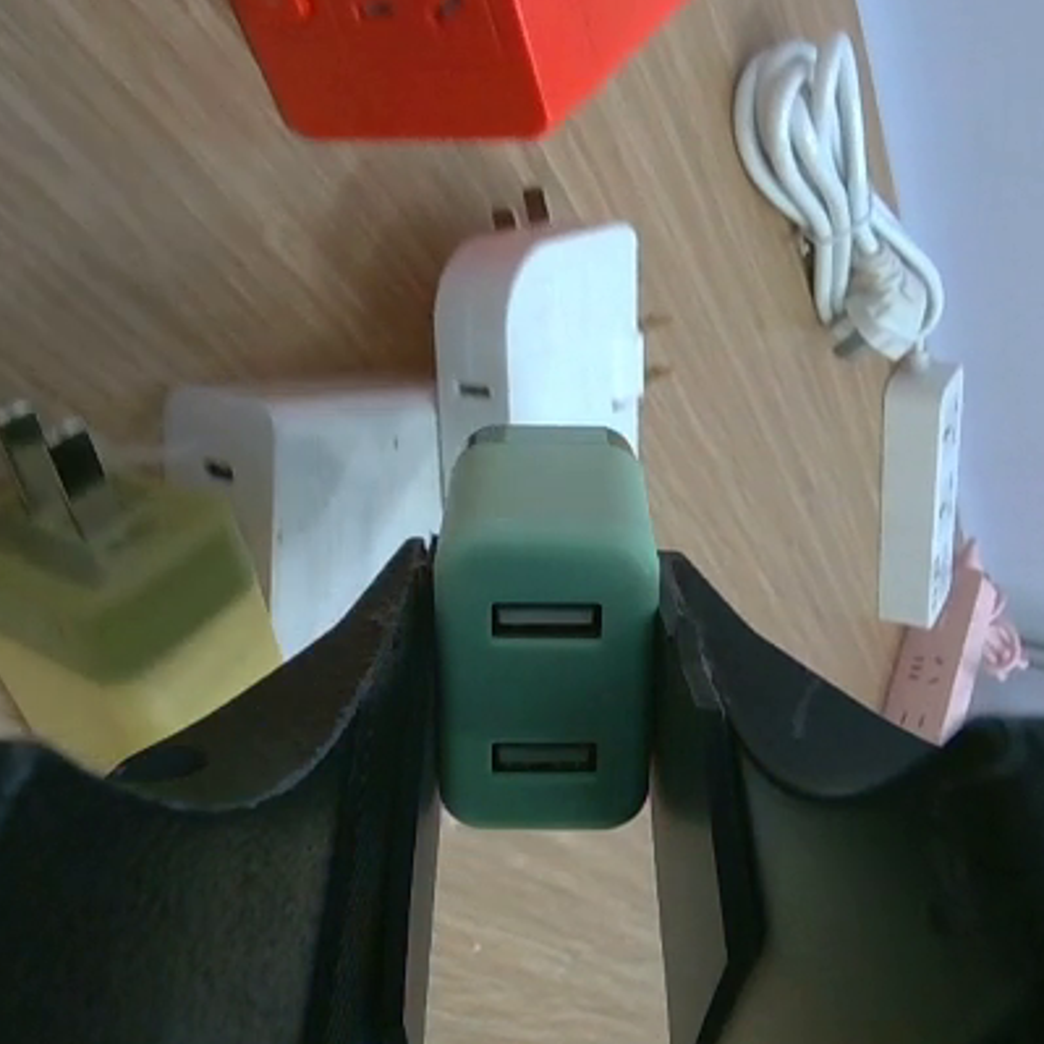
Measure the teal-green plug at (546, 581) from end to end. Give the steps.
Actual size ≈ 5.2 cm
Edge pixels: (546, 427), (546, 828)
Size in pixels = 828 - 427 = 401 px
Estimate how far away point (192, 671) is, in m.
0.138
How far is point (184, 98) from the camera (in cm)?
17.1
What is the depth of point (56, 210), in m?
0.155
